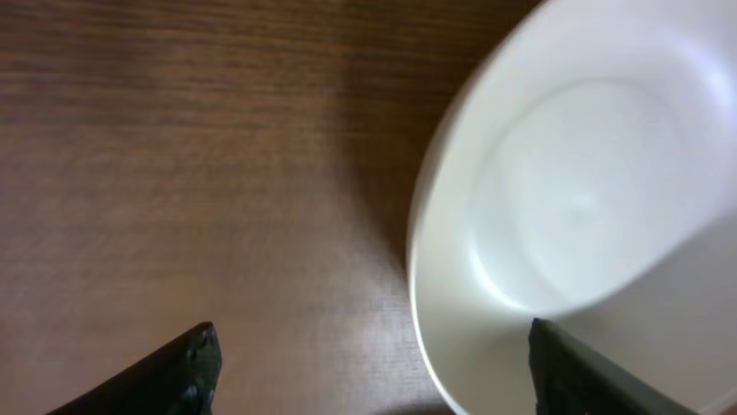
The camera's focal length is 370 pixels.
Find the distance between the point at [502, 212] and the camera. It's roughly 17.6 cm from the lens.
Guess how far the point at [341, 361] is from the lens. Depth: 18.3 cm.
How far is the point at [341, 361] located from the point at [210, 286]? They're about 7.3 cm apart.
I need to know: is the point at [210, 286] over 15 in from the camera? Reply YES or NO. NO
